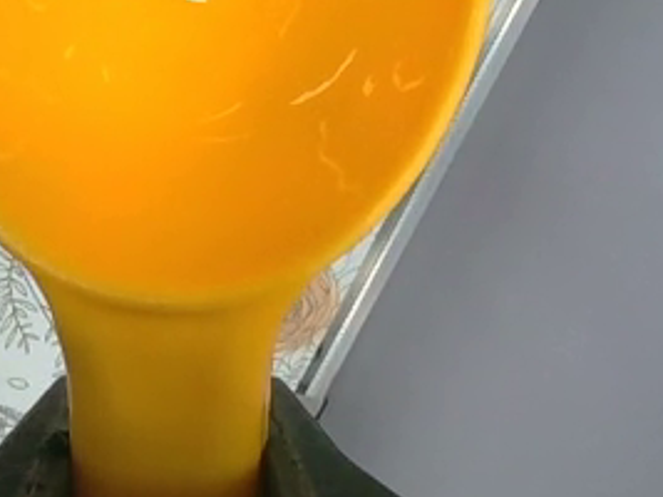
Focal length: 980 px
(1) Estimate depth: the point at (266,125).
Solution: About 9.7 cm
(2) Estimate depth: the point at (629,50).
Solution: About 37.6 cm
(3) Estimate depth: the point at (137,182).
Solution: About 9.6 cm
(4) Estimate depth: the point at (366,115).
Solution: About 9.9 cm
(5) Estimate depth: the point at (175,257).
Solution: About 9.8 cm
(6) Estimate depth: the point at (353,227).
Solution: About 10.2 cm
